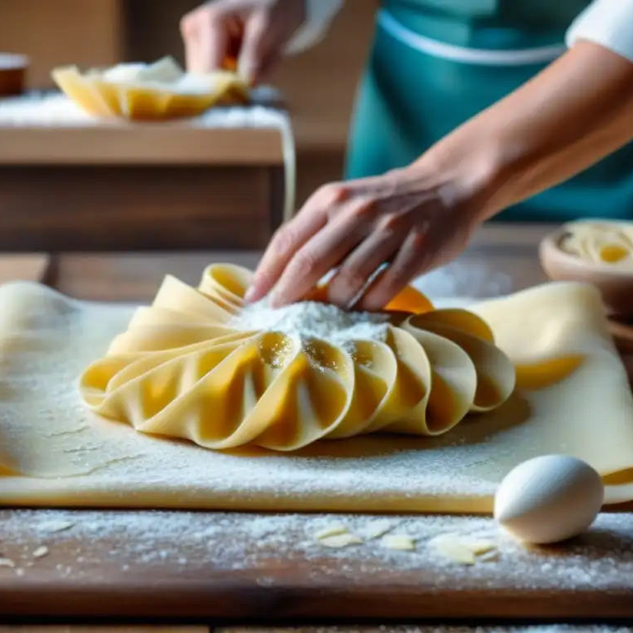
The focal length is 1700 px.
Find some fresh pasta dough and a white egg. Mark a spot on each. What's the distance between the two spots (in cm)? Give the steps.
Fresh pasta dough: pixel (349, 475), depth: about 87.1 cm
White egg: pixel (549, 499), depth: about 80.9 cm
Gap in the image plane: about 9.3 cm
Depth gap = 87.1 - 80.9 = 6.2 cm
Straight-line distance = sqrt(gap in the image plane^2 + depth gap^2) = sqrt(9.3^2 + 6.2^2) = 11.2 cm
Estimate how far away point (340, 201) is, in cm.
101.0
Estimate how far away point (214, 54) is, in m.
1.716
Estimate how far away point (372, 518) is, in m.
0.845
